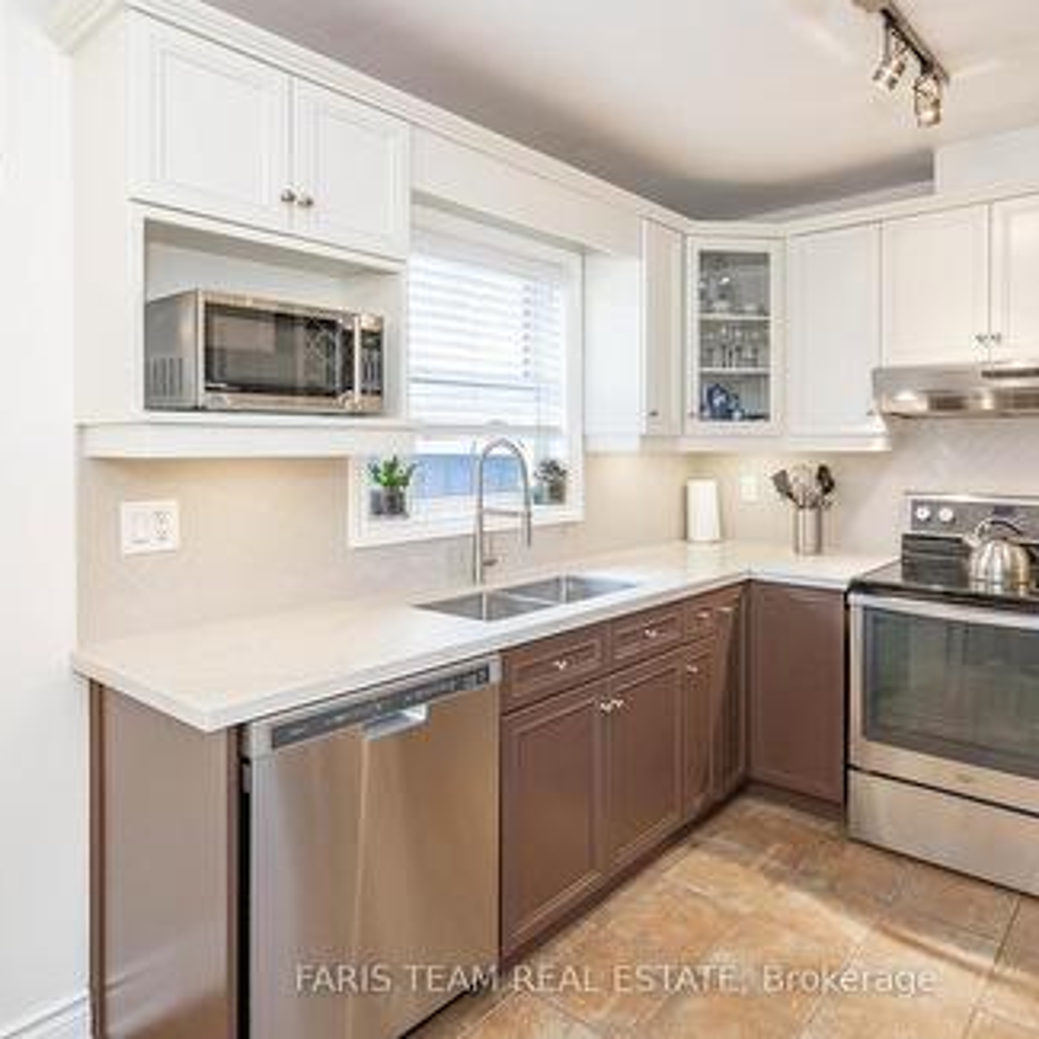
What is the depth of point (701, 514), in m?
3.758
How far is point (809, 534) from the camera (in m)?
3.496
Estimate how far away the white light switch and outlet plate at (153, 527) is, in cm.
196.5
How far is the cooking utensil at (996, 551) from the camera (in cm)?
281.4
